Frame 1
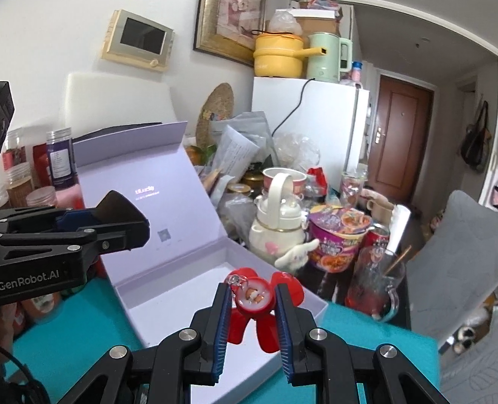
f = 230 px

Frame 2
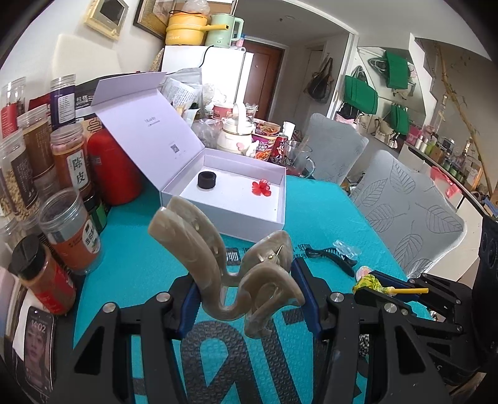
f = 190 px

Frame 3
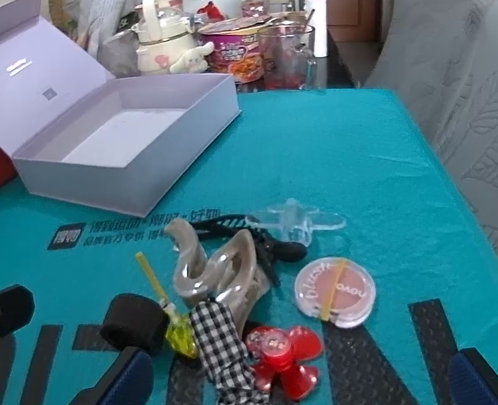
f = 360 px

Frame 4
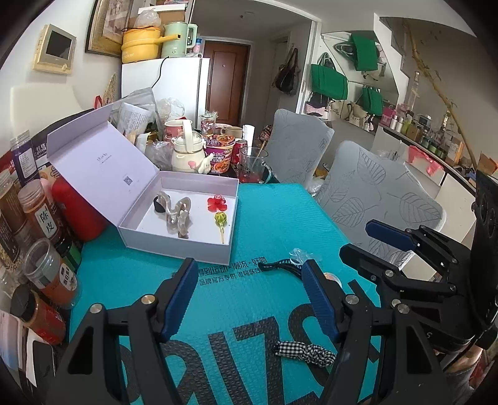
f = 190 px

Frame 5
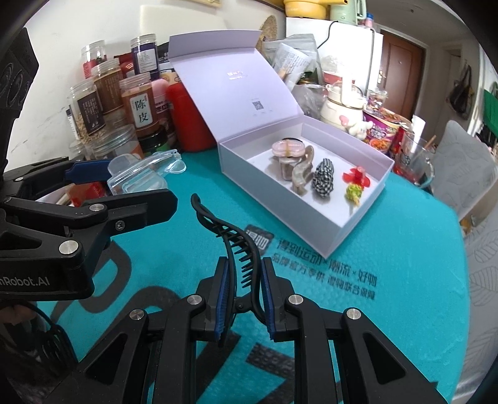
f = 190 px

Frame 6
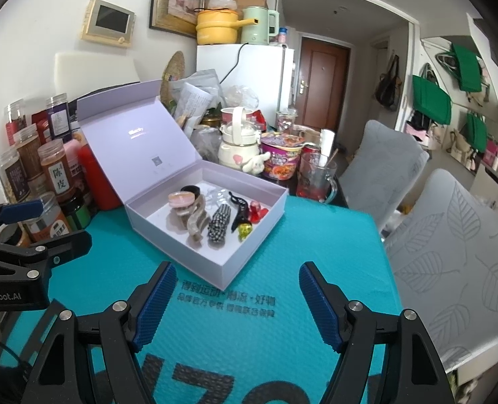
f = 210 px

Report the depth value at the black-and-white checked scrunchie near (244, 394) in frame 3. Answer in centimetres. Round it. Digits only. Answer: 16
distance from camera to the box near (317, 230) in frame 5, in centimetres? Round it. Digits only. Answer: 20
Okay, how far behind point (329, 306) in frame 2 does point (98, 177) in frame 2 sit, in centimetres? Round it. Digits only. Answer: 21
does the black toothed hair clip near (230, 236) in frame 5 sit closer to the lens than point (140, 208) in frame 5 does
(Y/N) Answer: N
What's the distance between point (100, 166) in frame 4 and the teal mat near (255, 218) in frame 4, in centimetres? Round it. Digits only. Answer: 38
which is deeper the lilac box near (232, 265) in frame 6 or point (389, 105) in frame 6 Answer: point (389, 105) in frame 6
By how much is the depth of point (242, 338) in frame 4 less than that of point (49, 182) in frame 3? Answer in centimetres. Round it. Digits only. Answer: 14
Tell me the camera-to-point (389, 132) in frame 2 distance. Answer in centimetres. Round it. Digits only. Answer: 179
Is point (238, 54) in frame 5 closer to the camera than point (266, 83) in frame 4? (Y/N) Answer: Y
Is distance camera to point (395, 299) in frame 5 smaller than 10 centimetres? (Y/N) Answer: N
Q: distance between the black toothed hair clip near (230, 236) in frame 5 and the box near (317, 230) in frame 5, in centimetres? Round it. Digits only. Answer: 12
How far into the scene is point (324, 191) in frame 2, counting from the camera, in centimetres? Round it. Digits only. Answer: 53
